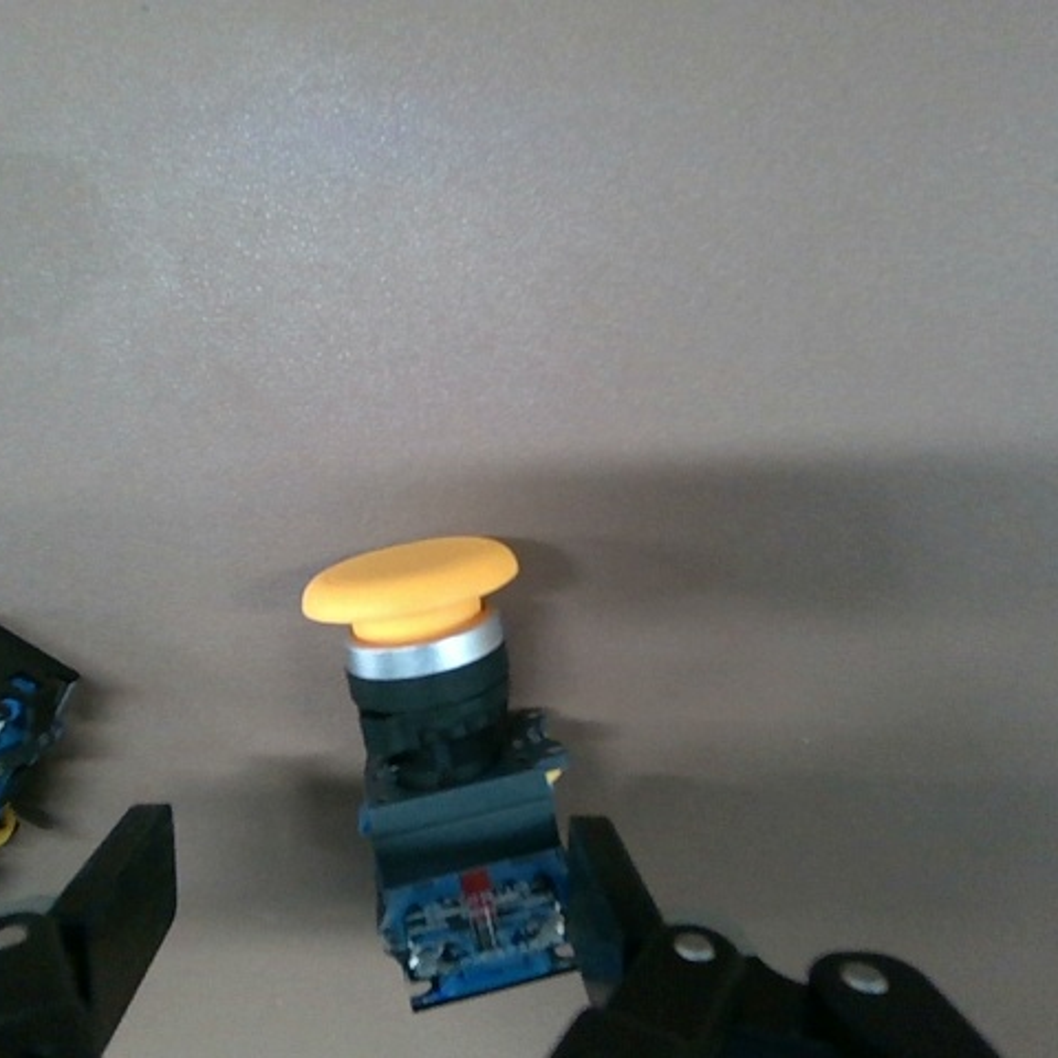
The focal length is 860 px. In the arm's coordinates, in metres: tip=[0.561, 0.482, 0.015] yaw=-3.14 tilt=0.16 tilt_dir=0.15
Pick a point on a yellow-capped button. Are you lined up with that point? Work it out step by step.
Yellow-capped button: pixel (411, 594)
Going straight down, the gripper lands at: (377, 842)
Gap right in the image ≈ 0.009 m
Gap up in the image ≈ 0.052 m
Image right, in the arm's axes = (cos(yaw), sin(yaw)) = (cos(-3.14), sin(-3.14)) = (-1.000, -0.002)
Image up, in the arm's axes = (-sin(yaw), cos(yaw)) = (0.002, -1.000)
Move = gap right × image right + gap up × image up = 0.009 × (-1.000, -0.002) + 0.052 × (0.002, -1.000) = (-0.009, -0.052) m
Target = tip + move = (0.561, 0.482) + (-0.009, -0.052) = (0.552, 0.430) m
Distance to move = √((-0.009)² + (-0.052)²) = 0.053 m
Lined up (within 0.02 m)? 0.053 ≥ 0.02, so no
